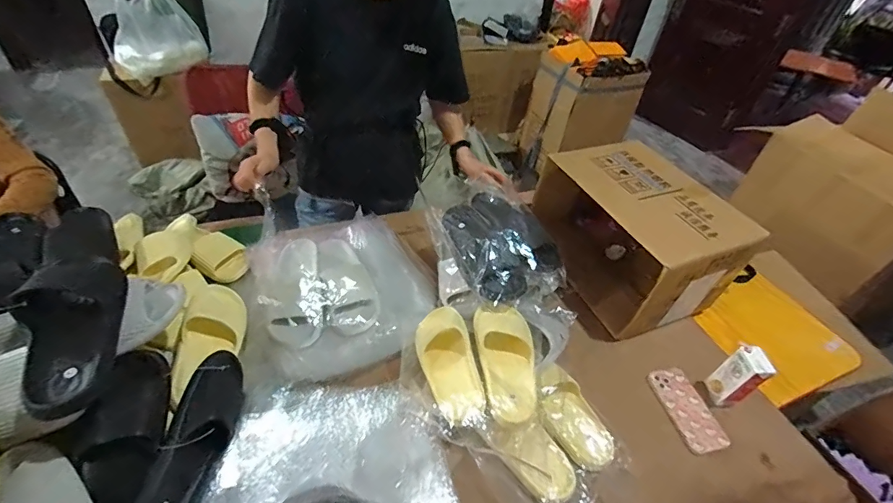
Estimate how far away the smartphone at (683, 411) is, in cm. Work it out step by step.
Edge pixels: (661, 369), (714, 451)
Real span across the line of sight ≈ 18.9 cm
Span in the image = sqrt((714 - 661)^2 + (451 - 369)^2) = 98 px
Focal length ≈ 410 px
Depth = focal length * real span / span in the image = 410 * 18.9 / 98 = 79.1 cm
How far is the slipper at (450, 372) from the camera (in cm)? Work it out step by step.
Edge pixels: (434, 309), (466, 423)
Real span across the line of sight ≈ 22.6 cm
Span in the image = sqrt((466 - 434)^2 + (423 - 309)^2) = 118 px
Depth = focal length * real span / span in the image = 410 * 22.6 / 118 = 78.5 cm
